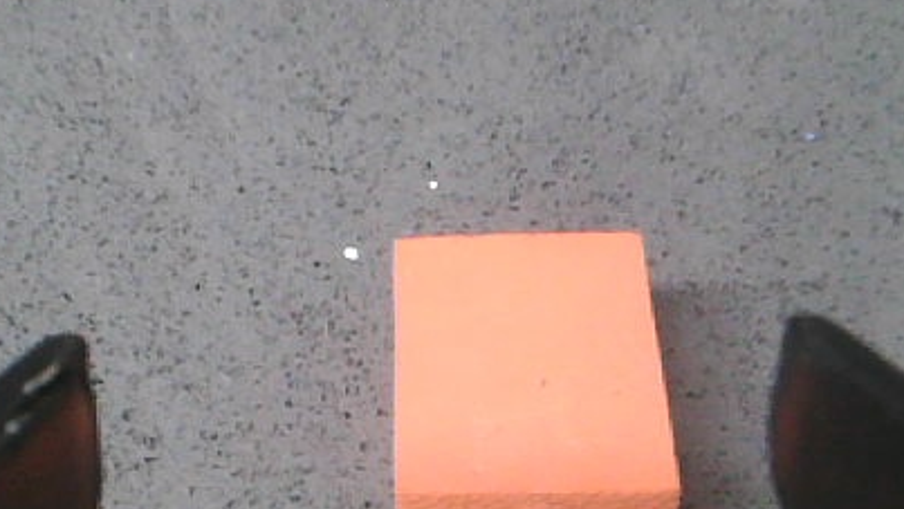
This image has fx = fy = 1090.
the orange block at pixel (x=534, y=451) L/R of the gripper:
right
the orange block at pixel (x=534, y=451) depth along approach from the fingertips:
96 millimetres
